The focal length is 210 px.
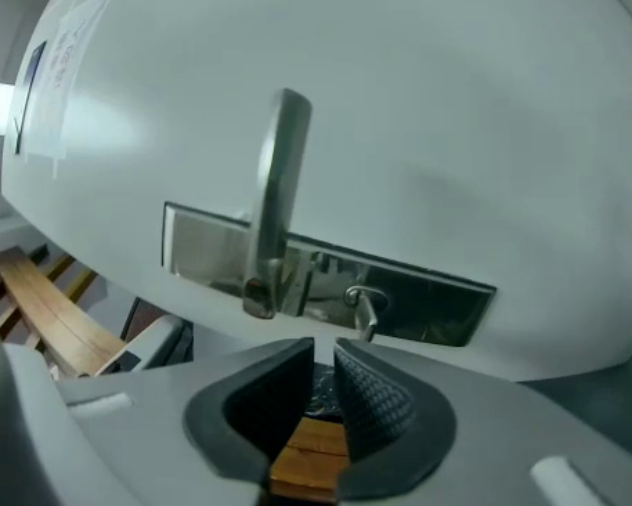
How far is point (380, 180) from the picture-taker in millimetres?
151

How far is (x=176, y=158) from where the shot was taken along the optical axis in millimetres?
171

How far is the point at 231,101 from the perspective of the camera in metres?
0.151

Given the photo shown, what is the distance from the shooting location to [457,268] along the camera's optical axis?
0.526ft

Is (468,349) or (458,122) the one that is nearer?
(458,122)

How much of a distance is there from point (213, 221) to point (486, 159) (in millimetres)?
242

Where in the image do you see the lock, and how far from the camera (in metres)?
[429,303], 0.170 metres

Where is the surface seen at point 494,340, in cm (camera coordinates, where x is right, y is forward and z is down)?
(19.0, 17.4, 9.9)

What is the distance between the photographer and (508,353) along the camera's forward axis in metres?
0.176

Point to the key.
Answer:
[368,318]

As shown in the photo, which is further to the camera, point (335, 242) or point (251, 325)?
point (251, 325)

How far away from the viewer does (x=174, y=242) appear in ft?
0.630

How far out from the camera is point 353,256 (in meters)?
0.168

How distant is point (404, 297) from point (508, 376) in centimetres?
20.5

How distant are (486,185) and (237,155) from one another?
21.4cm

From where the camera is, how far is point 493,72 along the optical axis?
10.7 cm

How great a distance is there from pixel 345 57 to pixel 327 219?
0.450 feet

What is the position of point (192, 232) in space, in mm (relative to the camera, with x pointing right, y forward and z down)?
(-117, 184, -18)
